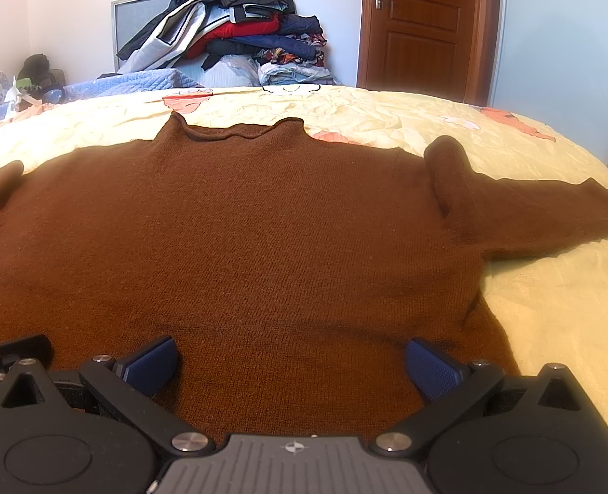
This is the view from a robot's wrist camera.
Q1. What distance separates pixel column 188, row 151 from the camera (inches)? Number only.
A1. 12.5

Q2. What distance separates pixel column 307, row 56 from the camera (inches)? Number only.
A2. 71.3

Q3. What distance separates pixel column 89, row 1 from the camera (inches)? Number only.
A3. 68.0

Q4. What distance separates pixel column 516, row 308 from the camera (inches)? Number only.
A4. 6.5

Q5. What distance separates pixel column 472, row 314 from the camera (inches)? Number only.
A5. 6.1

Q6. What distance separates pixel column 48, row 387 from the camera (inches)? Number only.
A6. 2.4

